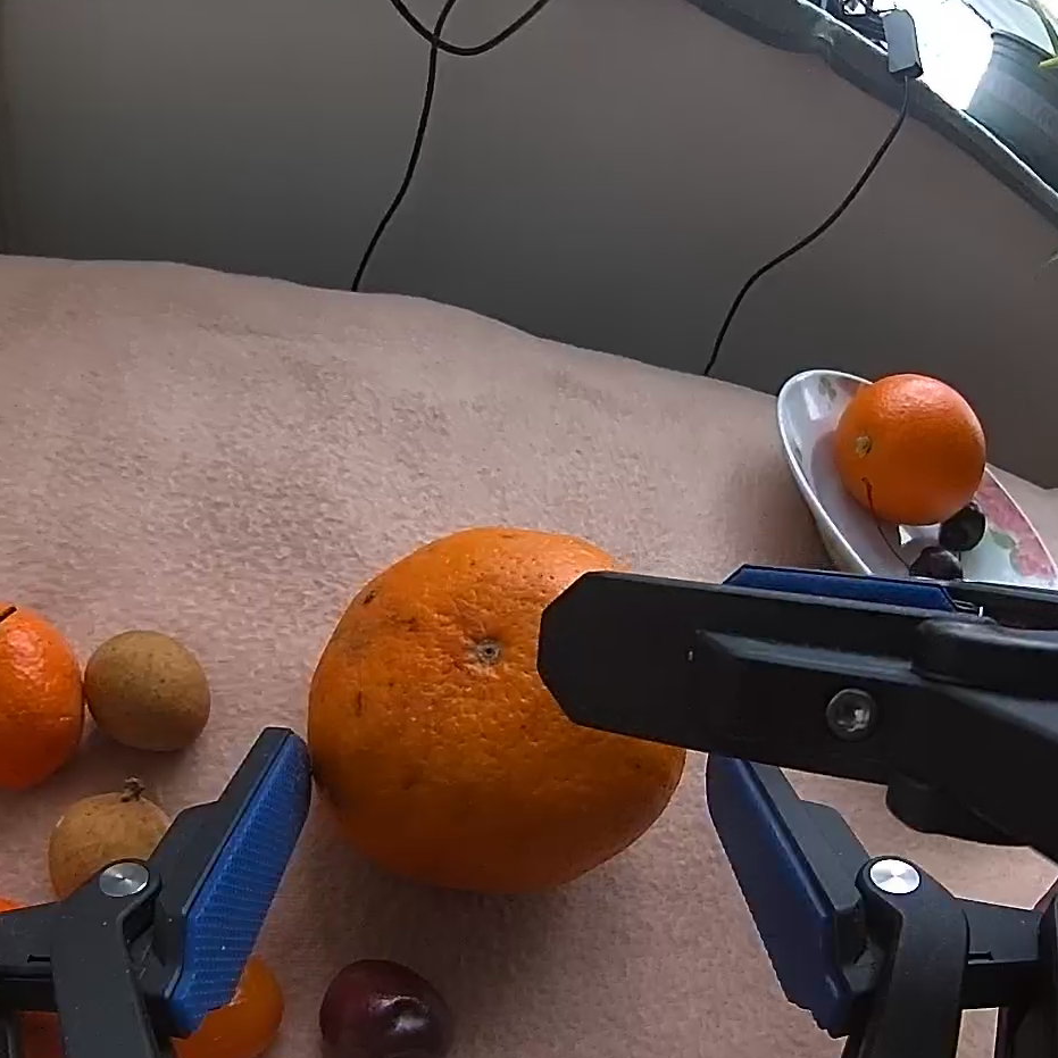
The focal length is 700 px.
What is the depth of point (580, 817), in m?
0.106
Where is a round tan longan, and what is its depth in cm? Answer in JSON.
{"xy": [146, 690], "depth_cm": 12.1}
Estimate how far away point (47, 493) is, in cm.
15.5
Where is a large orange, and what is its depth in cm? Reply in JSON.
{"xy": [496, 710], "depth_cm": 10.6}
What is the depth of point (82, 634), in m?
0.139
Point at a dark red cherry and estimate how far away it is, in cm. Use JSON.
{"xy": [388, 1017], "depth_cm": 10.0}
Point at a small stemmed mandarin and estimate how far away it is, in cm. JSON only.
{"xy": [1, 696], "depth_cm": 10.1}
